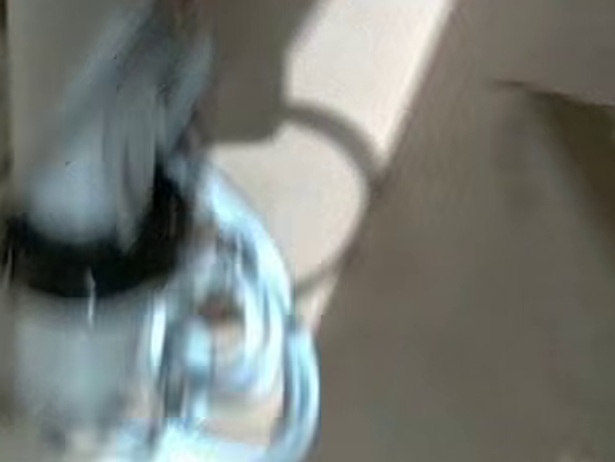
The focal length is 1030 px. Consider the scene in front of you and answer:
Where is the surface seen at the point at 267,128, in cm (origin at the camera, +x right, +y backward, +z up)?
(-1.0, -24.0, 2.4)

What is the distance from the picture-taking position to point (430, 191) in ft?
0.76

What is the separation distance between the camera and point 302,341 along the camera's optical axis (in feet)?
0.87

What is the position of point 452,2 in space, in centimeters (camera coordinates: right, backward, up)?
(3.2, -23.2, 5.1)

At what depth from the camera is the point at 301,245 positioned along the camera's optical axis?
0.844 feet

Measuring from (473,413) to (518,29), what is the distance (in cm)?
7.9

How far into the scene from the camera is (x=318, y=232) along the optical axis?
25.6cm

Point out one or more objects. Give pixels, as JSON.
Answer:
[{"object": "hair dryer", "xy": [80, 0]}]

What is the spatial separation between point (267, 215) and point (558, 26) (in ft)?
0.28

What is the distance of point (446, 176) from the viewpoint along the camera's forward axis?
0.23 meters

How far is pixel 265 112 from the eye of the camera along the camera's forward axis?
238 millimetres

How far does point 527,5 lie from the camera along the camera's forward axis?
21.0cm

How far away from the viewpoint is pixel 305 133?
24.3cm
